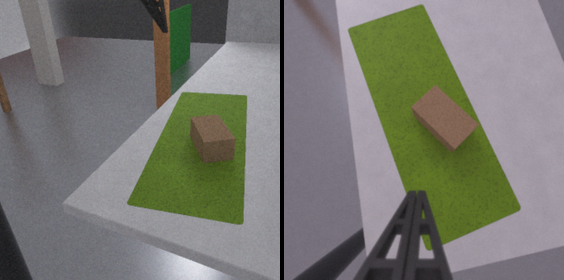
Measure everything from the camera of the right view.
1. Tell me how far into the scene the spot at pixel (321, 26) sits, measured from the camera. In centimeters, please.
It's about 156.2 cm away.
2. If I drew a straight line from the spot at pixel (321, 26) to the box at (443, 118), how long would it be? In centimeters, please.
Best guess: 179.9 cm.
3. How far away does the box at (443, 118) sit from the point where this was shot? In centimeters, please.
36.4 cm from the camera.
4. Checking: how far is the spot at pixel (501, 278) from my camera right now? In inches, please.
43.2 in, roughly.
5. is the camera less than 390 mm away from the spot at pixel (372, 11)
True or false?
False.
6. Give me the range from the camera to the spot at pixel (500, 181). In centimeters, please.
The depth is 38.9 cm.
